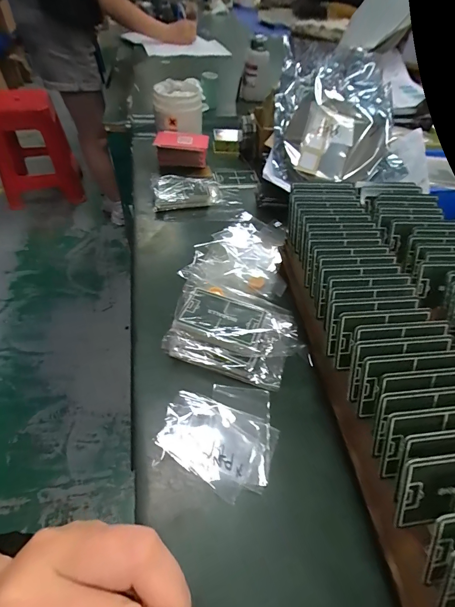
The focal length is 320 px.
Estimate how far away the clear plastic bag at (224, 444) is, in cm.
29.3
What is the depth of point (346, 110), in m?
0.54
